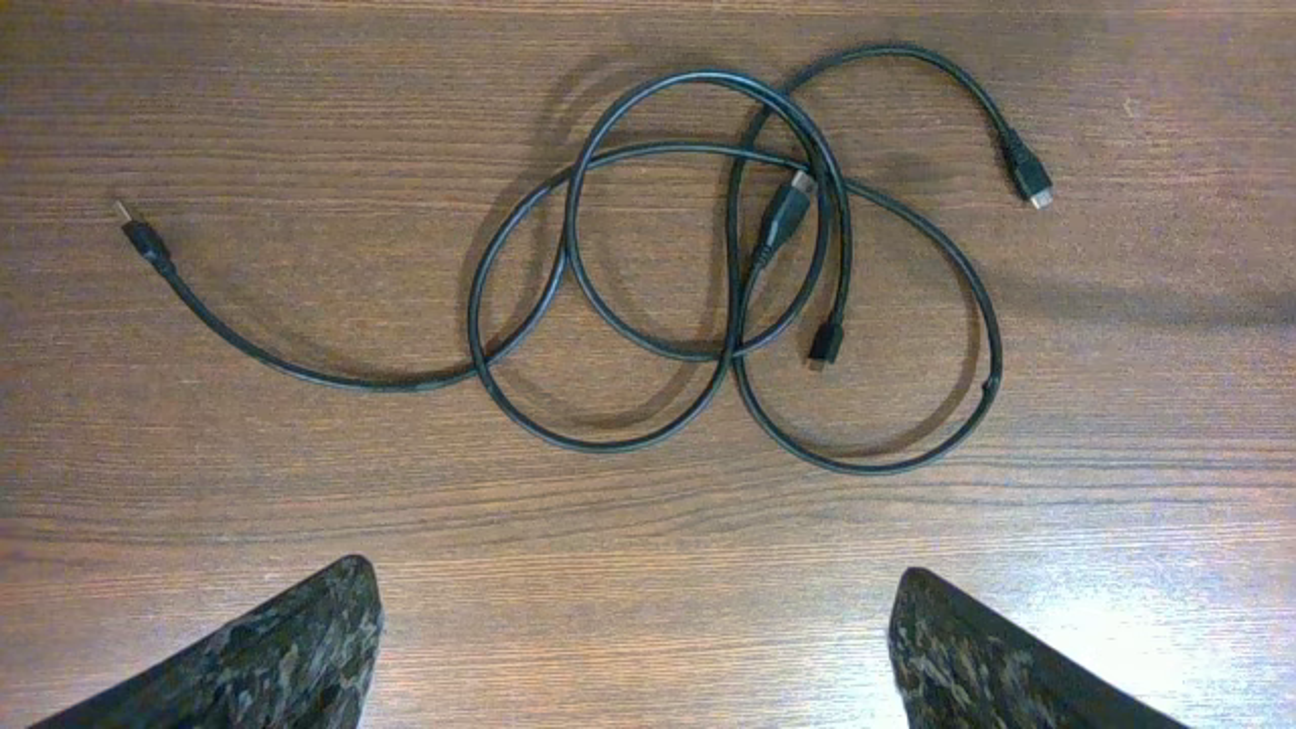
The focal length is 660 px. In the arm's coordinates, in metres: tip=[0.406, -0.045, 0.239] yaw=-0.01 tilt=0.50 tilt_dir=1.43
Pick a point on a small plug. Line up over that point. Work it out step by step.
Small plug: pixel (1027, 171)
Where the gripper would land: (611, 447)
Gap right in the image: about 0.222 m
Gap up in the image: about 0.151 m
Image right, in the arm's axes = (cos(yaw), sin(yaw)) = (cos(-0.01), sin(-0.01)) = (1.000, -0.010)
Image up, in the arm's axes = (-sin(yaw), cos(yaw)) = (0.010, 1.000)
Move = gap right * image right + gap up * image up = 0.222 * (1.000, -0.010) + 0.151 * (0.010, 1.000) = (0.224, 0.149) m
Goal = tip + move = (0.406, -0.045) + (0.224, 0.149) = (0.630, 0.104) m
Distance to move = sqrt(0.224^2 + 0.149^2) = 0.269 m
Lined up before moving (within 0.02 m)? 0.269 >= 0.02, so no
